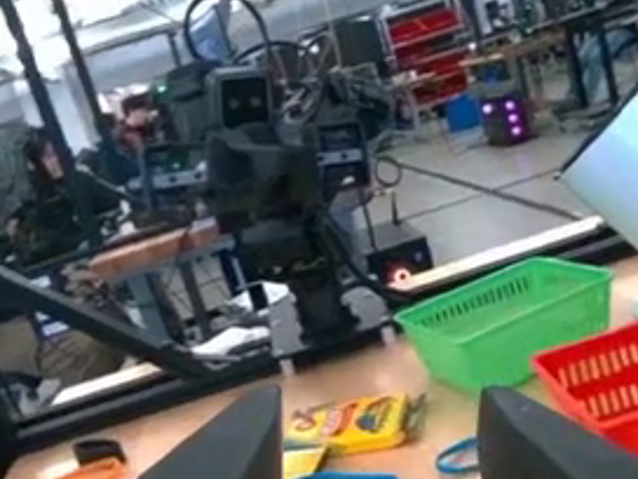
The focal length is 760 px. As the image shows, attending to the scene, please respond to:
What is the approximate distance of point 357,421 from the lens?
586 millimetres

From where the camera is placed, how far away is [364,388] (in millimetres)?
669

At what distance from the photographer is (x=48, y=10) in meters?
3.180

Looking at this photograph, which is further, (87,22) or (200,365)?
(87,22)

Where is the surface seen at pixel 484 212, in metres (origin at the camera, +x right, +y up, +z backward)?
(0.783, 0.123, -3.633)

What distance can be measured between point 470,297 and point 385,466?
20.5 centimetres

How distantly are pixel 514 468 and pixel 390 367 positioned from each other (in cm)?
61.6

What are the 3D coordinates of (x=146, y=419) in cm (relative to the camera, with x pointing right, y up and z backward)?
(-17.4, -18.2, -75.9)

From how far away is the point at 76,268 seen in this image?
80.04 inches

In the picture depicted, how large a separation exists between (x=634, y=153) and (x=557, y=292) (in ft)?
0.521

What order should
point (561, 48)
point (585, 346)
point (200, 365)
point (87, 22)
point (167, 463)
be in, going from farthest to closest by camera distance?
point (561, 48) > point (87, 22) > point (200, 365) > point (585, 346) > point (167, 463)

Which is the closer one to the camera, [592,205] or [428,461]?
[428,461]

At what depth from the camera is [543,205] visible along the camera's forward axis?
3508 millimetres

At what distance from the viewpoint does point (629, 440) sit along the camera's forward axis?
389 millimetres

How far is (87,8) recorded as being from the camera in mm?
4123

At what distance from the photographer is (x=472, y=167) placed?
4.488 meters

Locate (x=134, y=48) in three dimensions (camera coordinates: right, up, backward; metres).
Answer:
(-0.992, 1.023, -4.175)

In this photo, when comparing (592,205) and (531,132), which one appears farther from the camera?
(531,132)

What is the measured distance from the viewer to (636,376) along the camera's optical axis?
0.499m

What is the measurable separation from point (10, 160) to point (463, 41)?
2.829 m

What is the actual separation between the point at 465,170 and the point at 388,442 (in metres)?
4.041

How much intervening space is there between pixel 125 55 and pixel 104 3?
284 mm

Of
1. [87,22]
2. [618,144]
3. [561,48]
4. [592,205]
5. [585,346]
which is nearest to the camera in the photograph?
[585,346]
